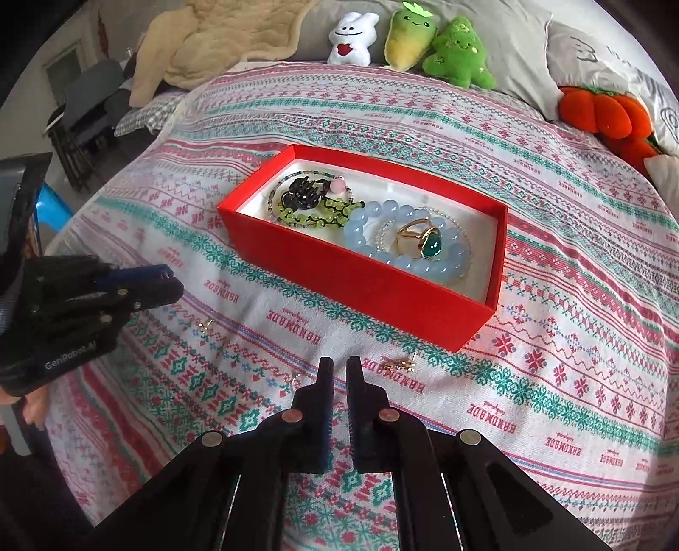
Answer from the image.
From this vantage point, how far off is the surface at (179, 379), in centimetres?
Depth: 15.6 cm.
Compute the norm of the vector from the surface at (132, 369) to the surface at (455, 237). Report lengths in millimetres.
Looks like 262 mm.
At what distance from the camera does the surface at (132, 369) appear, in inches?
The surface at (132, 369) sits about 6.1 in away.
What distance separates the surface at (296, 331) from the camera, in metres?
Around 0.172 m.
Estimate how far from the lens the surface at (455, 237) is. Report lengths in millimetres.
That's 158 mm.
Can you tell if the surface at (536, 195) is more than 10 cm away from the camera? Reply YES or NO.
YES
